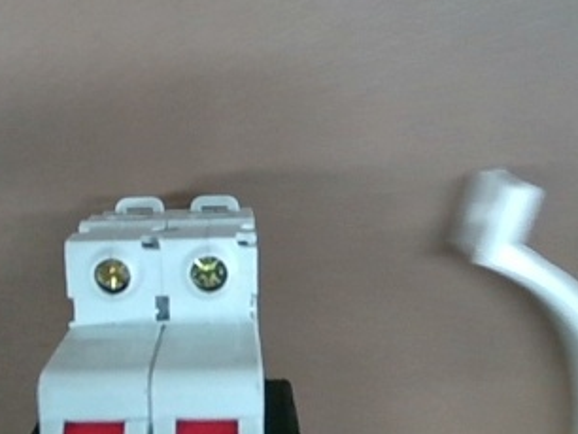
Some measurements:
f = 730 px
pixel 529,397 depth from viewpoint:
22cm
pixel 161,133 depth (from camera):
19cm
distance camera to the circuit breaker at pixel 159,351:
13cm
range delta pixel 512,346 minus pixel 40,393:
9cm
